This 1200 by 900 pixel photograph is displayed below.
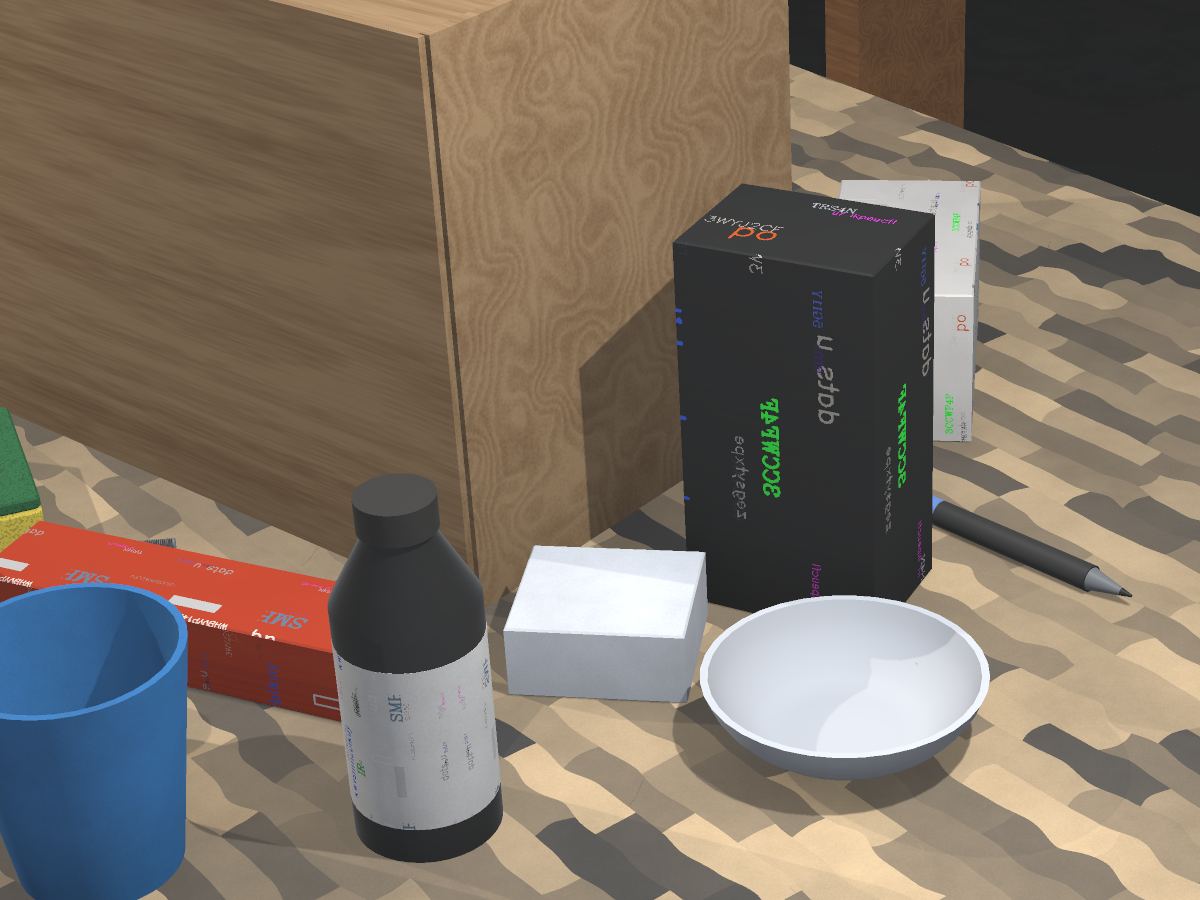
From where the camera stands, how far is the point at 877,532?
3.358 ft

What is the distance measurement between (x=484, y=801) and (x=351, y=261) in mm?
238

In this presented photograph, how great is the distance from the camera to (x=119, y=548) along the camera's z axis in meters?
1.08

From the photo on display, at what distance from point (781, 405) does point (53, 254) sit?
1.228 feet

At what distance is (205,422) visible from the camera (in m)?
1.16

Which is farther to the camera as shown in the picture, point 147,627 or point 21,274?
point 21,274

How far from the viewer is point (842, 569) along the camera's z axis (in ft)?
3.40

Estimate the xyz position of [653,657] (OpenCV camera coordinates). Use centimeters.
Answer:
(2.1, 8.2, 100.7)

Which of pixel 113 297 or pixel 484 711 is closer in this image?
pixel 484 711

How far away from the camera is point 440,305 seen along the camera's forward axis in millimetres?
1015

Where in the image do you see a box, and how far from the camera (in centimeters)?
[806,396], 100.6 centimeters

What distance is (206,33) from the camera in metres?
1.04

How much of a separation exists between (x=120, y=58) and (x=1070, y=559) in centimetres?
45.5

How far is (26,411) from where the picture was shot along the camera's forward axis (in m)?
1.26

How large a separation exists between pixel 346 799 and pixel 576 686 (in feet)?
0.35

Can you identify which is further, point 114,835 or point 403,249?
point 403,249

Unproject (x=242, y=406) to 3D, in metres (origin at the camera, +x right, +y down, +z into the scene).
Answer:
(-0.159, -0.019, 1.134)

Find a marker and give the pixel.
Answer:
(1023, 549)

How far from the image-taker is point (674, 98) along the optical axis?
1.09m
